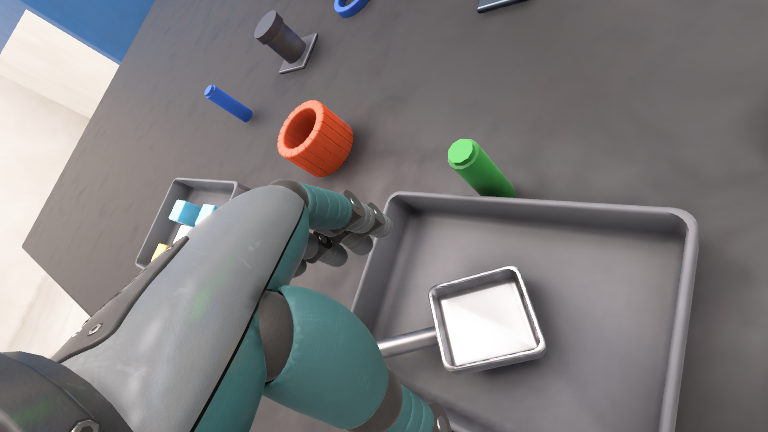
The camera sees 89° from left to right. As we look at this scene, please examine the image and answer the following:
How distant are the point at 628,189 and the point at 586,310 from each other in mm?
75

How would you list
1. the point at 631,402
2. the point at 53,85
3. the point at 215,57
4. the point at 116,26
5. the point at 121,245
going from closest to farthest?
the point at 631,402, the point at 121,245, the point at 215,57, the point at 116,26, the point at 53,85

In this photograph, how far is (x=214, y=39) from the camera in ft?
2.605

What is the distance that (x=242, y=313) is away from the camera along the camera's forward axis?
86 millimetres

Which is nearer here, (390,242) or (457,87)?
(390,242)

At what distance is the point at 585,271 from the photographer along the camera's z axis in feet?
0.712

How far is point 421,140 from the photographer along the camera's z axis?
0.338 m

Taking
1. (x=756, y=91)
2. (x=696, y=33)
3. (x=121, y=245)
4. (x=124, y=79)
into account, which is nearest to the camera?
(x=756, y=91)

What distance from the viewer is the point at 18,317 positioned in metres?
3.881

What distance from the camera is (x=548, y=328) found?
21.7 centimetres

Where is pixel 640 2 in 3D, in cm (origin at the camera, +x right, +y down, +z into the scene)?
(17.3, -14.4, 26.3)

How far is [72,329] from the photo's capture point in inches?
119.24

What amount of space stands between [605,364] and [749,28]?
0.203 meters

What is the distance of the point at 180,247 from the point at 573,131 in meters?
0.245

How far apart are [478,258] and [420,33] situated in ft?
0.832

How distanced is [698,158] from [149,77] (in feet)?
3.774

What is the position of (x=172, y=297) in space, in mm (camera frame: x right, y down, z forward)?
(-44, 17, 82)

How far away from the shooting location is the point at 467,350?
226 mm

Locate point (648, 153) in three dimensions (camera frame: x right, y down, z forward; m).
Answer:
(0.152, -0.036, 0.225)

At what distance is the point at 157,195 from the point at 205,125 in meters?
0.145

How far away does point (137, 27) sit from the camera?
2.200 metres

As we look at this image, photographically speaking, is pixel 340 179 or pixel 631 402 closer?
pixel 631 402

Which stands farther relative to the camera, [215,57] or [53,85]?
[53,85]
